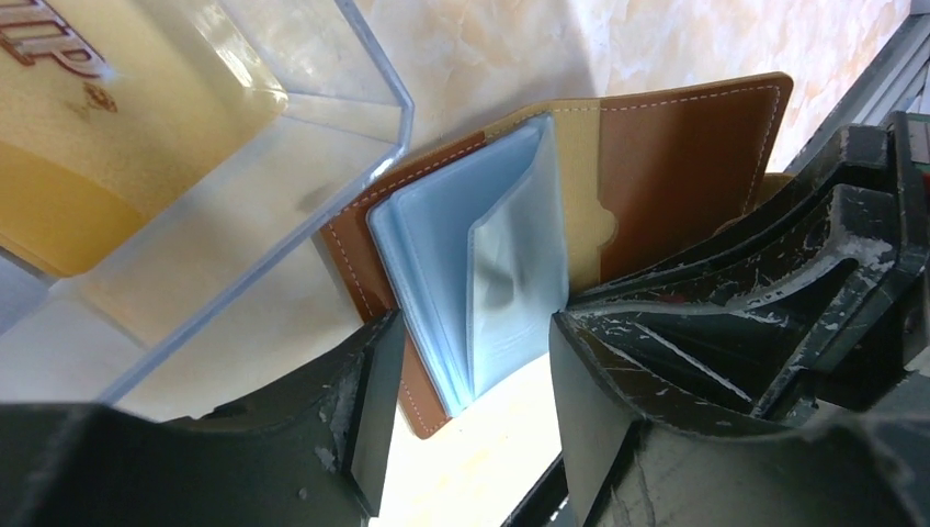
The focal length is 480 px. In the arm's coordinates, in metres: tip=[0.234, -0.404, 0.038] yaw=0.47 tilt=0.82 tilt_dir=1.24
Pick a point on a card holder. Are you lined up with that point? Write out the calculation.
Card holder: at (466, 227)
Going straight down, the gripper lands at: (452, 313)
Gap right in the picture ≈ 0.003 m
Gap up in the picture ≈ 0.029 m
Picture right, in the arm's axes = (cos(yaw), sin(yaw)) = (cos(0.47), sin(0.47)) = (0.892, 0.453)
Picture up, in the arm's axes = (-sin(yaw), cos(yaw)) = (-0.453, 0.892)
Move = gap right × picture right + gap up × picture up = 0.003 × (0.892, 0.453) + 0.029 × (-0.453, 0.892) = (-0.010, 0.027) m
Target = tip + move = (0.234, -0.404) + (-0.010, 0.027) = (0.224, -0.377) m
Length of the move = √((-0.010)² + 0.027²) = 0.029 m
Lined up (within 0.02 m)? 0.029 ≥ 0.02, so no
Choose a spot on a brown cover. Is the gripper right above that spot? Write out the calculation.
Brown cover: at (664, 150)
Going straight down, the gripper lands at: (452, 313)
Gap right in the picture ≈ 0.069 m
Gap up in the picture ≈ 0.050 m
Picture right, in the arm's axes = (cos(yaw), sin(yaw)) = (cos(0.47), sin(0.47)) = (0.892, 0.453)
Picture up, in the arm's axes = (-sin(yaw), cos(yaw)) = (-0.453, 0.892)
Move = gap right × picture right + gap up × picture up = 0.069 × (0.892, 0.453) + 0.050 × (-0.453, 0.892) = (0.039, 0.076) m
Target = tip + move = (0.234, -0.404) + (0.039, 0.076) = (0.273, -0.328) m
Length of the move = √(0.039² + 0.076²) = 0.085 m
Lined up (within 0.02 m)? 0.085 ≥ 0.02, so no
